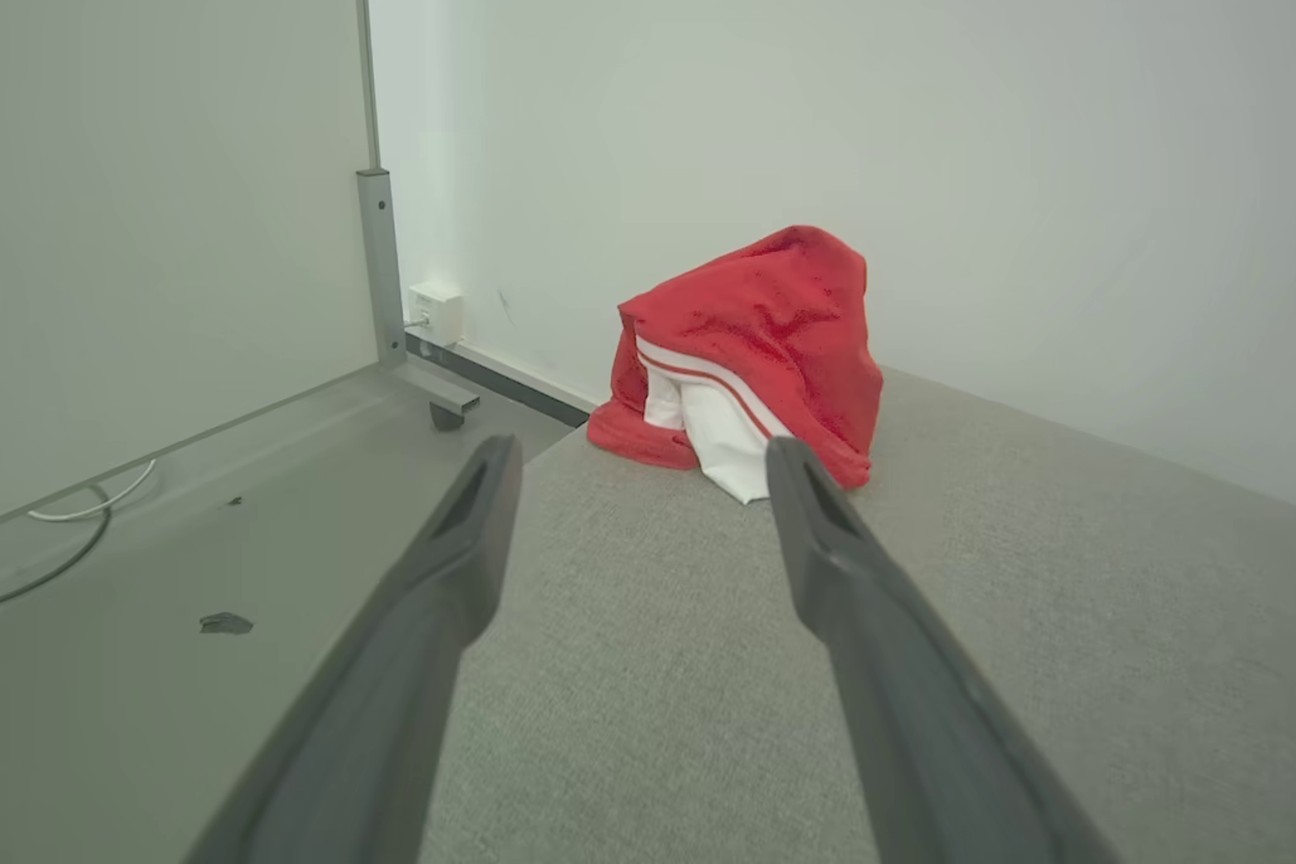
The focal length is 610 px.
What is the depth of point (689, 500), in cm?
35.0
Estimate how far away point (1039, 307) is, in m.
0.61
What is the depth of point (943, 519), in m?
0.34
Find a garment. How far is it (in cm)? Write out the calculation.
Pixel: (747, 368)
Edges: (612, 384), (868, 351)
Size in the image = √((868 − 612)² + (384 − 351)²) = 258 px
Actual size ≈ 15.8 cm
Distance from the camera = focal length × actual size ÷ size in the image = 610 × 15.8 ÷ 258 = 37.4 cm
